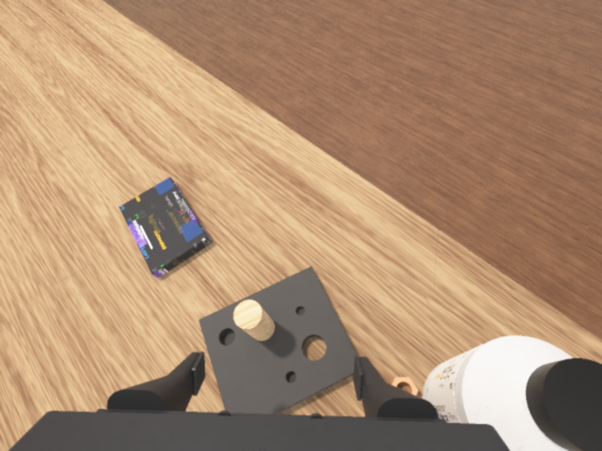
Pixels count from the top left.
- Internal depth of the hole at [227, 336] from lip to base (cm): 0.8
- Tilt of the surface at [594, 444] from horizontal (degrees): 0
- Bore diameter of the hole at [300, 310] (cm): 0.7
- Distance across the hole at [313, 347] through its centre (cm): 1.8
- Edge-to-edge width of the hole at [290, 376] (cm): 0.8
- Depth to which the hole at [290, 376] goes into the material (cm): 0.6
